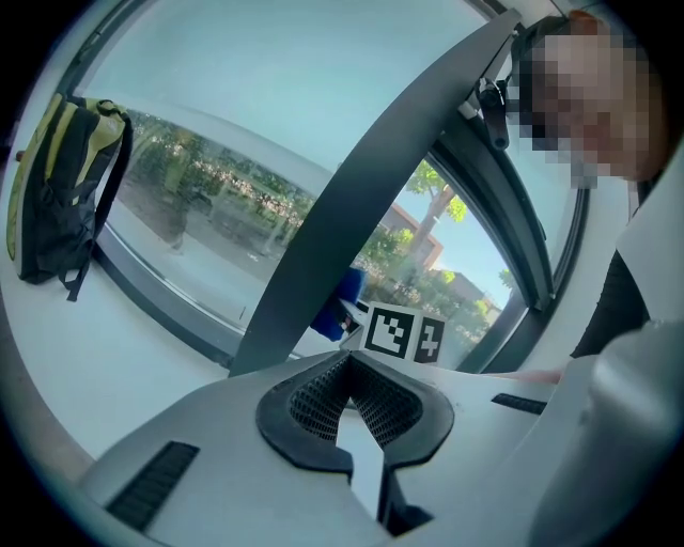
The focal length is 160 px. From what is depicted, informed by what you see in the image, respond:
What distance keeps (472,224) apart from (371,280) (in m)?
0.332

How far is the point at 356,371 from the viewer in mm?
94

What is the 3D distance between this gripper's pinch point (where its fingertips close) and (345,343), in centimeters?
11.2

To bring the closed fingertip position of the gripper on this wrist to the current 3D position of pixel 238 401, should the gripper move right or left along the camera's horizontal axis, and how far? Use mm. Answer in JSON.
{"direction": "left", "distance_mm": 50}

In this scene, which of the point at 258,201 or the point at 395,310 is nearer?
the point at 395,310

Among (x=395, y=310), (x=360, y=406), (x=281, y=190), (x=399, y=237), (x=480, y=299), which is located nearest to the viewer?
(x=360, y=406)

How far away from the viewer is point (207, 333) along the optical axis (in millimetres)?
275

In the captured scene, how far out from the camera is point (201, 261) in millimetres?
295

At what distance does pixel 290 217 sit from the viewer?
290 millimetres

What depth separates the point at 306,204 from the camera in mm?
283

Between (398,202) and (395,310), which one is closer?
(395,310)

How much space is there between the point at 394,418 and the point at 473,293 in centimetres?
58.6

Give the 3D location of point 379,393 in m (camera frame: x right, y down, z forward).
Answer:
(0.019, 0.067, 0.075)

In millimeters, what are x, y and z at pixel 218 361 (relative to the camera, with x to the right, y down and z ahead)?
(-272, 193, 267)

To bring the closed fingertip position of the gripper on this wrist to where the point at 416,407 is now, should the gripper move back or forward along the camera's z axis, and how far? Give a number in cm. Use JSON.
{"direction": "back", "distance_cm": 5.7}

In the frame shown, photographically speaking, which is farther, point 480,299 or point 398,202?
point 480,299

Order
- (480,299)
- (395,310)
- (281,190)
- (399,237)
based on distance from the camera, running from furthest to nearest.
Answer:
1. (480,299)
2. (399,237)
3. (281,190)
4. (395,310)

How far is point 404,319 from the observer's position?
164 millimetres

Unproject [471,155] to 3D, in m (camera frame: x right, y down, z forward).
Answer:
(0.239, -0.221, 0.220)

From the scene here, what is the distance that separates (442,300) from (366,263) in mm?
293

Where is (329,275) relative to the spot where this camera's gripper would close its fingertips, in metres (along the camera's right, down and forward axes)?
(-0.028, -0.049, 0.094)

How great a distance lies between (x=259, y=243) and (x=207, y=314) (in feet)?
0.733

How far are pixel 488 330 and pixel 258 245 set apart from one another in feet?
3.068

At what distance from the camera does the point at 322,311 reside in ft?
0.988

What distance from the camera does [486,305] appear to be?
0.506 metres

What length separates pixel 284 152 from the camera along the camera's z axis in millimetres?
242

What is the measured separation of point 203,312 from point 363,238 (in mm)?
403
